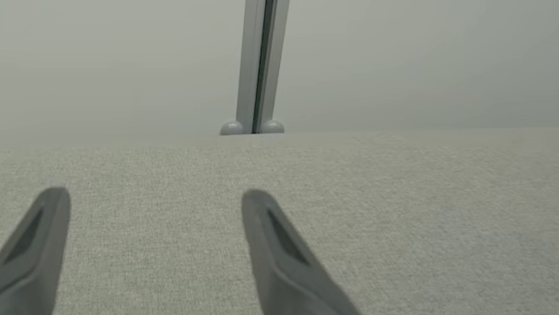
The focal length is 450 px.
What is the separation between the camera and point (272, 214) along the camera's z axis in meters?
0.095

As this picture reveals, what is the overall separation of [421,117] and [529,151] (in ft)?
1.313

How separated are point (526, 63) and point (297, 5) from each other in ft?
1.347

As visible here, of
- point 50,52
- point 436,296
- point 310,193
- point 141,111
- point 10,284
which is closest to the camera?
point 10,284

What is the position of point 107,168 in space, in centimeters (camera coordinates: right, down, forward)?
(-15.0, 0.9, 37.9)

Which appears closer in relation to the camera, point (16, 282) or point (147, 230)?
point (16, 282)

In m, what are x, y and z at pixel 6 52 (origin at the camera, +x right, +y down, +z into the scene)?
(-0.422, -0.170, 0.636)

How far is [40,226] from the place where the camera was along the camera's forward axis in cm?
8.2

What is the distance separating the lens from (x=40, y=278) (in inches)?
2.88

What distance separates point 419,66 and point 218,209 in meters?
0.590

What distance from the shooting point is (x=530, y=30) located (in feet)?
2.736

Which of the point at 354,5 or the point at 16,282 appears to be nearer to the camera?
the point at 16,282

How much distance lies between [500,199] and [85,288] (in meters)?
0.314

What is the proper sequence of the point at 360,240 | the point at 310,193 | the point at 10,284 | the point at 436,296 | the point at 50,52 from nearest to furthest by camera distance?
the point at 10,284 < the point at 436,296 < the point at 360,240 < the point at 310,193 < the point at 50,52

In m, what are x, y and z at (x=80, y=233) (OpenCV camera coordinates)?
(-0.135, 0.052, 0.290)

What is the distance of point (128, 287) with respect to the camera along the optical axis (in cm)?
25.2

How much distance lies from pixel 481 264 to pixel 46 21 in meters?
0.635

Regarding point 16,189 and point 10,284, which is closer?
point 10,284

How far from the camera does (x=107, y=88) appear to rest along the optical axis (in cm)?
70.6

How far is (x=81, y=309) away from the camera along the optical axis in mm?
234

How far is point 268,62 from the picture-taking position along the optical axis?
2.490 ft

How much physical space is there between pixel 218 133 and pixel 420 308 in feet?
1.858

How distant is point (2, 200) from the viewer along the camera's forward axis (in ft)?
1.040
